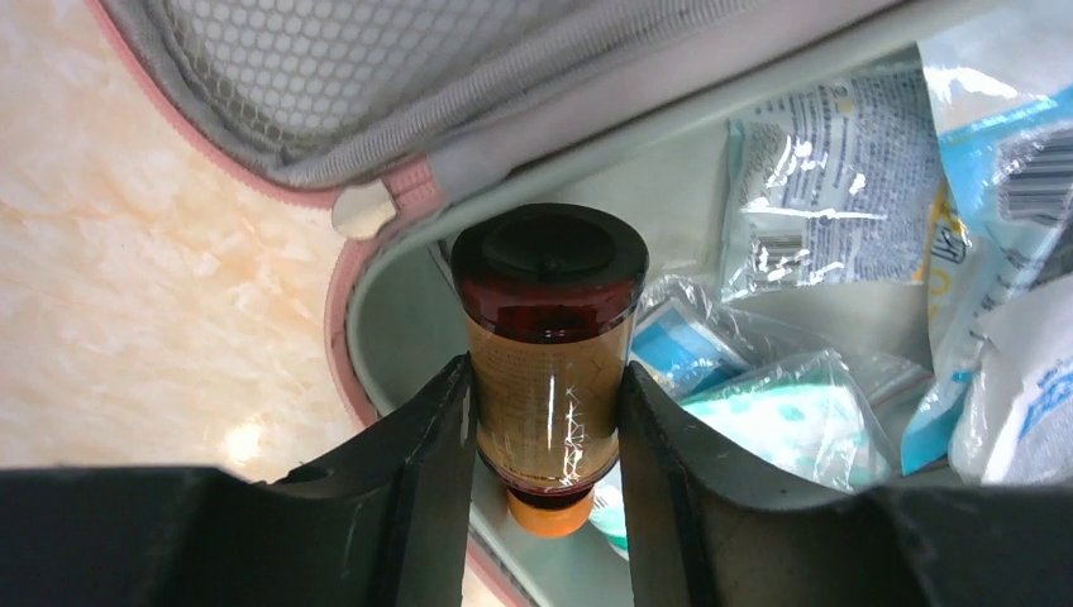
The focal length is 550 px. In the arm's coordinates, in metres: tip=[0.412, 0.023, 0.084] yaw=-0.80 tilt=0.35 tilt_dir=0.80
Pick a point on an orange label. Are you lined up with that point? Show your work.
Orange label: pixel (545, 382)
Spot straight below the gripper: (545, 374)
Offset right in the image ≈ 0.000 m
Offset up in the image ≈ 0.018 m
Image right, in the arm's axes = (cos(yaw), sin(yaw)) = (cos(-0.80), sin(-0.80)) = (0.697, -0.717)
Image up, in the arm's axes = (-sin(yaw), cos(yaw)) = (0.717, 0.697)
Move = offset right × image right + offset up × image up = 0.000 × (0.697, -0.717) + 0.018 × (0.717, 0.697) = (0.013, 0.013) m
Goal = tip + move = (0.412, 0.023) + (0.013, 0.013) = (0.425, 0.036) m
Length of the move = √(0.013² + 0.013²) = 0.018 m
Lined up (within 0.02 m)? 0.018 < 0.02, so yes
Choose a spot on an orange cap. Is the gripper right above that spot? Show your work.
Orange cap: pixel (549, 524)
Spot straight below the gripper: (545, 374)
Offset right in the image ≈ 0.001 m
Offset up in the image ≈ -0.035 m
Image right, in the arm's axes = (cos(yaw), sin(yaw)) = (cos(-0.80), sin(-0.80)) = (0.697, -0.717)
Image up, in the arm's axes = (-sin(yaw), cos(yaw)) = (0.717, 0.697)
Move = offset right × image right + offset up × image up = 0.001 × (0.697, -0.717) + (-0.035) × (0.717, 0.697) = (-0.024, -0.025) m
Goal = tip + move = (0.412, 0.023) + (-0.024, -0.025) = (0.388, -0.002) m
Length of the move = √((-0.024)² + (-0.025)²) = 0.035 m
Lined up (within 0.02 m)? 0.035 ≥ 0.02, so no
